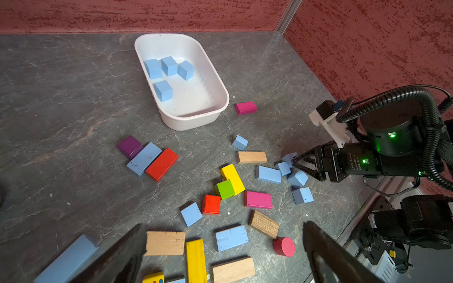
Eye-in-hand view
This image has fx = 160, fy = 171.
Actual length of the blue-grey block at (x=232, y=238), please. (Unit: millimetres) About 58 mm
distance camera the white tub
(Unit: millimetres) About 419 mm
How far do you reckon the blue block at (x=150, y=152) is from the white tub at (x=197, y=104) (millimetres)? About 171 mm
